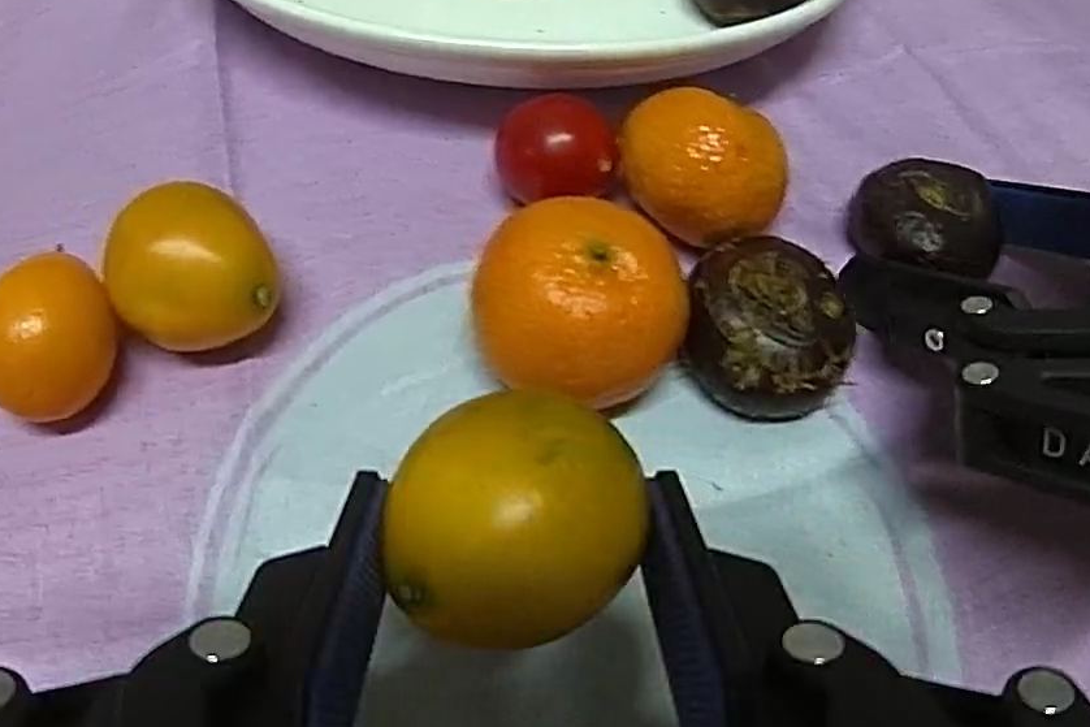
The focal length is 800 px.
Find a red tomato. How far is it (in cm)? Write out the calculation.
Position in the image: (552, 145)
Edge pixels: (494, 153), (614, 141)
Apparent span = √((614 − 494)² + (153 − 141)²) = 121 px
Physical span ≈ 2.9 cm
Distance from the camera = focal length × physical span ÷ apparent span = 800 × 2.9 ÷ 121 = 19.2 cm
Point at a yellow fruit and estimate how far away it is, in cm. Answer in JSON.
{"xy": [515, 515], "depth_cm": 9.8}
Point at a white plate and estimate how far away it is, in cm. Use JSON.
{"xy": [617, 16], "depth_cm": 24.9}
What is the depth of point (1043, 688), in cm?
6.2
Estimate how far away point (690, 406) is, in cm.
17.4
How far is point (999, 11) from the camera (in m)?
0.28
